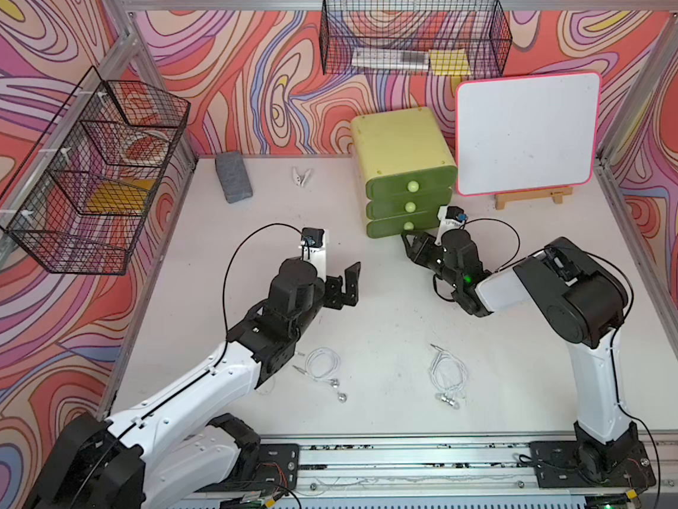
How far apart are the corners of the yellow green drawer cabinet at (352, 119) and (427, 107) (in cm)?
17.4
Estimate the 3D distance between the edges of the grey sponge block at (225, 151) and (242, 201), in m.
0.169
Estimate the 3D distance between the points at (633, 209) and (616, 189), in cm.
8.2
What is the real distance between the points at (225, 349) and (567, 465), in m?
0.614
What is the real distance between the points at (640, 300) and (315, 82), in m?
0.912
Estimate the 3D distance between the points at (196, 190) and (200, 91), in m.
0.267
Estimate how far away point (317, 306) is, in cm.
71.1
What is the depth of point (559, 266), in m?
0.637
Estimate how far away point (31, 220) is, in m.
0.652
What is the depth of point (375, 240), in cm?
103.4
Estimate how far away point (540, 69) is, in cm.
105.5
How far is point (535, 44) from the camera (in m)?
1.014
